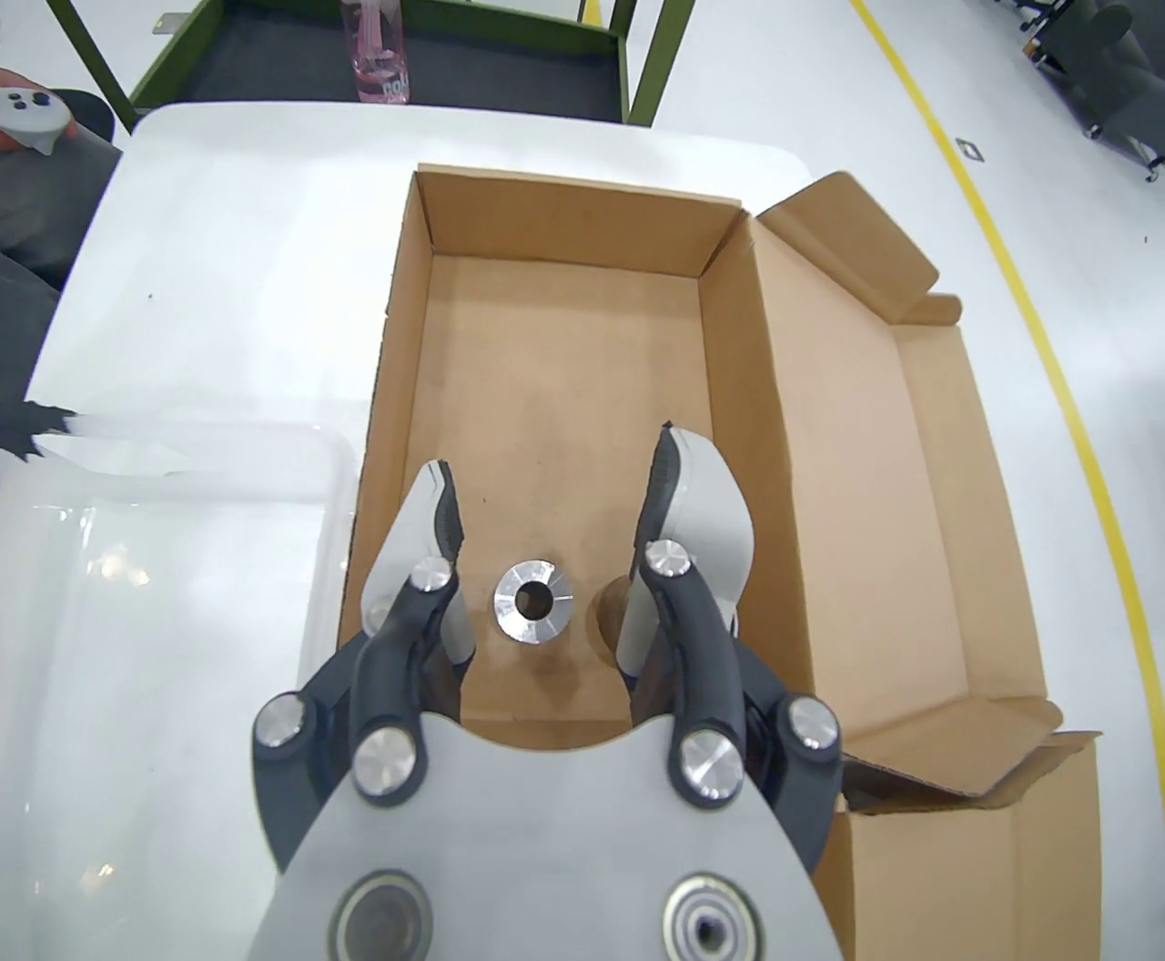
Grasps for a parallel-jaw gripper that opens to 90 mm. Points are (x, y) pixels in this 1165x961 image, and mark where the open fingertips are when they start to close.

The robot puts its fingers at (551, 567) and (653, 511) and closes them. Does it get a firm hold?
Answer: No

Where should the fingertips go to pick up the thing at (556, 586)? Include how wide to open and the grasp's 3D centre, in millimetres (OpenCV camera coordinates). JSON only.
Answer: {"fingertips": [[526, 661], [534, 547]], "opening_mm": 59, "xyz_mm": [-21, 74, 232]}

